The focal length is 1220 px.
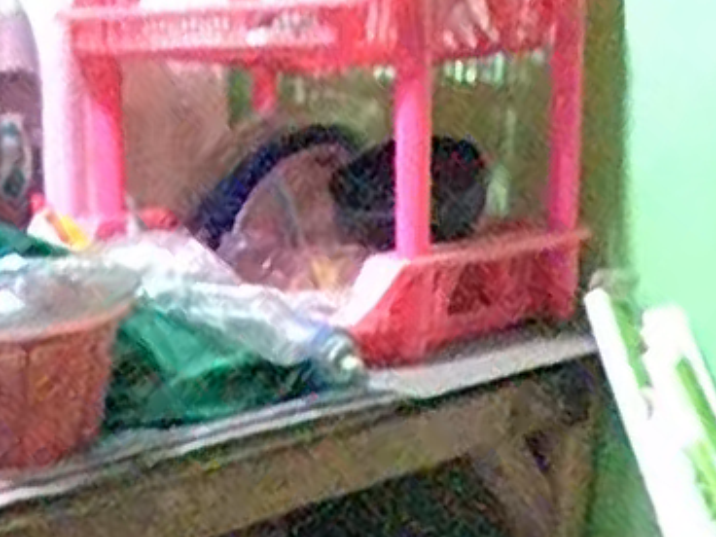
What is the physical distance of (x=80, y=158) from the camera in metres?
1.266

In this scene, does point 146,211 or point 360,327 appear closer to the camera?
point 360,327

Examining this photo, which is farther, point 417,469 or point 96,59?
point 96,59

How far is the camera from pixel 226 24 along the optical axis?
112.7cm

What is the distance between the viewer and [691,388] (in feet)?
3.544

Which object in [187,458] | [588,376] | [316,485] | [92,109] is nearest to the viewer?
[187,458]

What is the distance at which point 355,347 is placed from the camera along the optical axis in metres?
0.959

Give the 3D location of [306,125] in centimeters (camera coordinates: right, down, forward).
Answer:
(-5.4, -15.1, 128.8)

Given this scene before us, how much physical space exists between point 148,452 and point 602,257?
21.52 inches

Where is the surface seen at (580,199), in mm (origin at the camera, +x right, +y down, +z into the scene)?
(215, -67, 1172)

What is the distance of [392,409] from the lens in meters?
0.981

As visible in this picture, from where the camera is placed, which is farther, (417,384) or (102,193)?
(102,193)

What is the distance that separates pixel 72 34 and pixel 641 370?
64.1 cm

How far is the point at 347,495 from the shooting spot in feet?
3.216

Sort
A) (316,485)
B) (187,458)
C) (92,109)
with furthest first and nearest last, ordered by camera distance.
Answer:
(92,109)
(316,485)
(187,458)

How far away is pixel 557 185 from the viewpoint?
3.829 feet

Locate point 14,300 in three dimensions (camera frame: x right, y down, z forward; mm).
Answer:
(-247, 23, 882)

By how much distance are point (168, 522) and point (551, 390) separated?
16.41 inches

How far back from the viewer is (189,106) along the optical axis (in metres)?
1.304

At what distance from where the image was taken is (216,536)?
2.873 feet

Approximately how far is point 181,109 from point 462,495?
51.0 cm

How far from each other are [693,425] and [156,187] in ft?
1.966

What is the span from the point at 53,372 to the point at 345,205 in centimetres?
40.4
